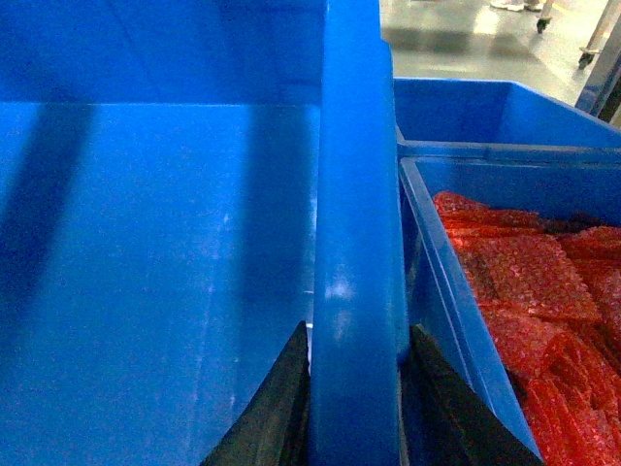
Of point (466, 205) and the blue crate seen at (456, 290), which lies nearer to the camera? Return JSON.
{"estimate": "blue crate seen at (456, 290)"}

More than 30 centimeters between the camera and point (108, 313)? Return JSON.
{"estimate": false}

